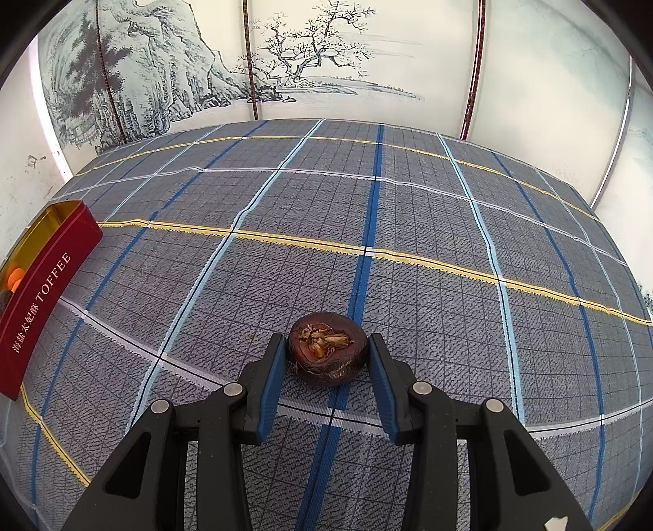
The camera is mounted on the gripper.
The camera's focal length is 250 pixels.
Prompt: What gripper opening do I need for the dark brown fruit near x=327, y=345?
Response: 3.4 cm, roughly.

